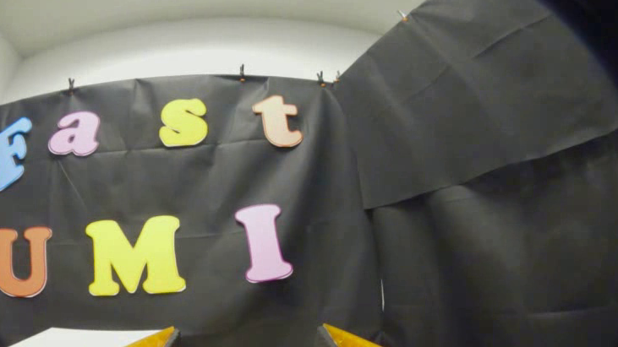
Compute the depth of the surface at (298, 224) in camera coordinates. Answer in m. 1.004 m
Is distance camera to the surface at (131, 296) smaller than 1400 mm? yes
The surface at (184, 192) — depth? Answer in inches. 35.9 in
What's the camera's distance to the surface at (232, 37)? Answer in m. 1.468 m
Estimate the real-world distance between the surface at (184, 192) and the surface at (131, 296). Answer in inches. 18.9 in
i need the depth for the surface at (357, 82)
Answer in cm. 125.8 cm
